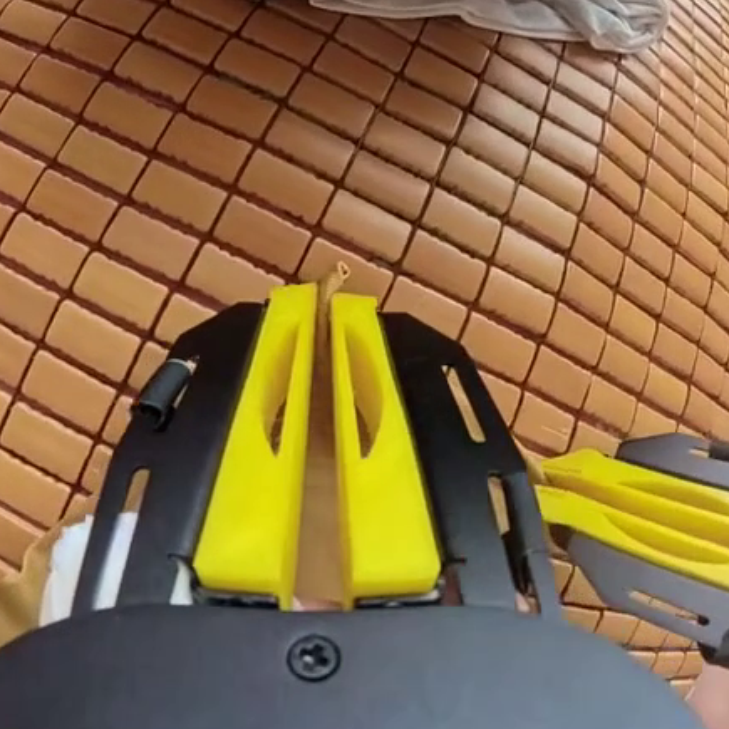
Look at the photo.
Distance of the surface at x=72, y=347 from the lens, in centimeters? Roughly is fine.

The depth is 15 cm.

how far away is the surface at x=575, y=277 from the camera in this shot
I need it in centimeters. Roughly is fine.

It's roughly 21 cm from the lens.

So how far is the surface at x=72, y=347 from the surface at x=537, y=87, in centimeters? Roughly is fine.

roughly 24 cm

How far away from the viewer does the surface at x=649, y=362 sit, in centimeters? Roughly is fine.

Estimated at 22 cm.

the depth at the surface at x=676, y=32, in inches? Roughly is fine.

Close to 10 in.

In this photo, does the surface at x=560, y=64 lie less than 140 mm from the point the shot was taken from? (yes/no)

No.

